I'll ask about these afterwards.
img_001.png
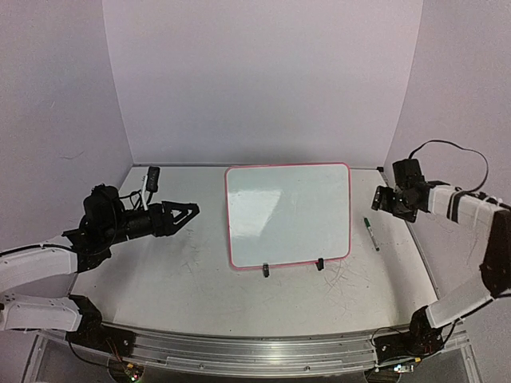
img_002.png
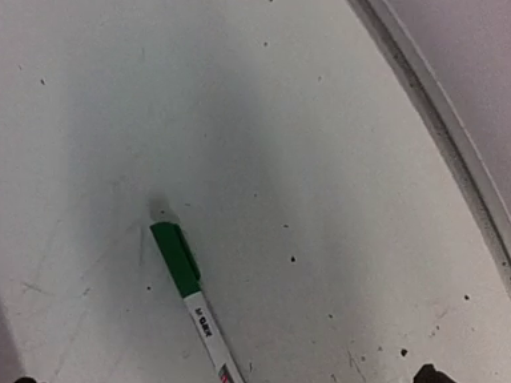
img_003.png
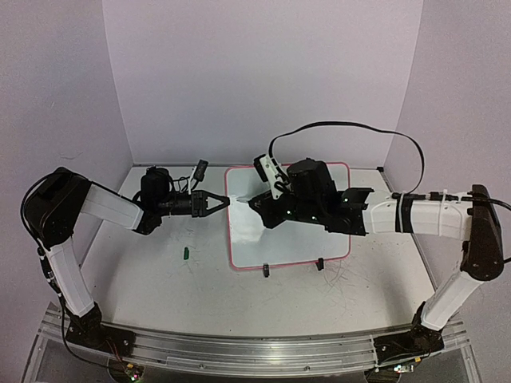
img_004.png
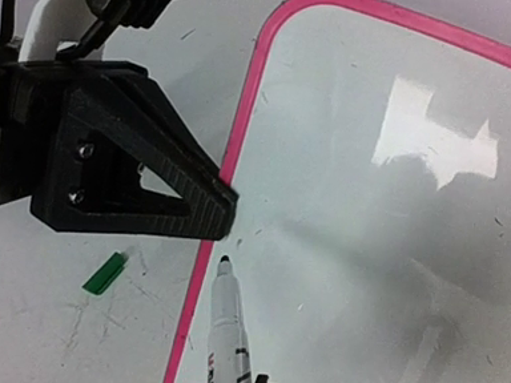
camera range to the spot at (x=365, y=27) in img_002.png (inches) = 11.2
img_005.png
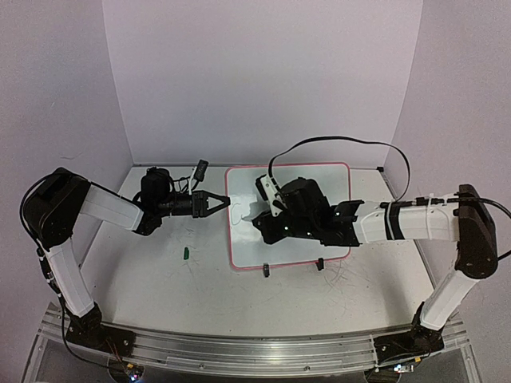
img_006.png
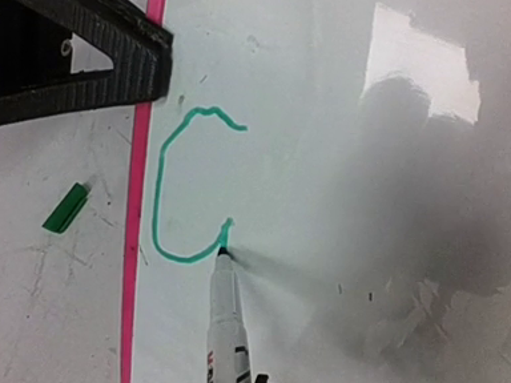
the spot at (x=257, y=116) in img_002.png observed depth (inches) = 10.5
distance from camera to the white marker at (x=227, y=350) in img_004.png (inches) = 4.0
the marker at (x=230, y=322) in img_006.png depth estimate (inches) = 4.5
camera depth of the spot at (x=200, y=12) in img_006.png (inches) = 4.6
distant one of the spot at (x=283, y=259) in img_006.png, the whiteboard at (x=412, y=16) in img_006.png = spot at (x=283, y=259) in img_006.png
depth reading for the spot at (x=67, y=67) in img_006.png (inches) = 6.2
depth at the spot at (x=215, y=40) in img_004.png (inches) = 21.4
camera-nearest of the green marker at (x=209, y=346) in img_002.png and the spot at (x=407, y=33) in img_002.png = green marker at (x=209, y=346) in img_002.png
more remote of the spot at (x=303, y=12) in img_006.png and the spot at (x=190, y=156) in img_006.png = spot at (x=190, y=156) in img_006.png
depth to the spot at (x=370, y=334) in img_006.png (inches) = 4.9
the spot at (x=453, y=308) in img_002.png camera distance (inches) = 9.3
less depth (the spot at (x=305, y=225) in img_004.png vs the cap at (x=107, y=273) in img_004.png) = spot at (x=305, y=225) in img_004.png
